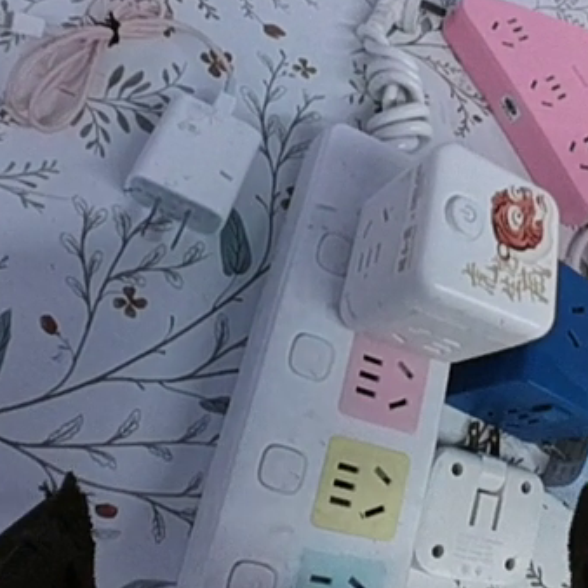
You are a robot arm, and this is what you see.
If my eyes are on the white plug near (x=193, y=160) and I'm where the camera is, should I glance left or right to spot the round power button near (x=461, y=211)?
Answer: right
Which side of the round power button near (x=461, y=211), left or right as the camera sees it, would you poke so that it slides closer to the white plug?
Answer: right
